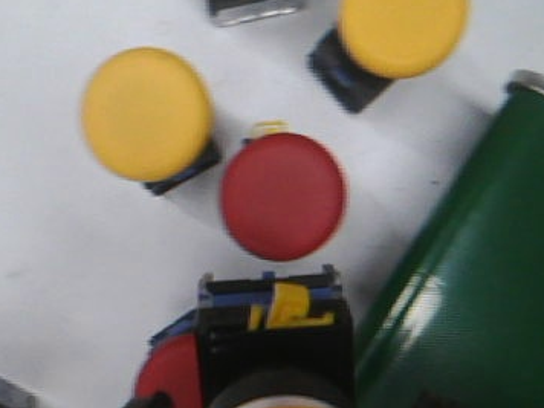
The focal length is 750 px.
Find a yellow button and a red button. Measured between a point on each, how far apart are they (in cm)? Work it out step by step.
Yellow button: pixel (147, 116), depth ~ 21.8 cm
Red button: pixel (283, 188), depth ~ 22.1 cm
Offset across the image ~ 4.4 cm
Depth offset = 22.1 - 21.8 = 0.3 cm
Distance = sqrt(offset across the image**2 + depth offset**2) = sqrt(4.4**2 + 0.3**2) = 4.4 cm
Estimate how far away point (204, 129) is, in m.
0.221
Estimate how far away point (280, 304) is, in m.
0.147
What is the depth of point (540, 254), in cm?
23.3
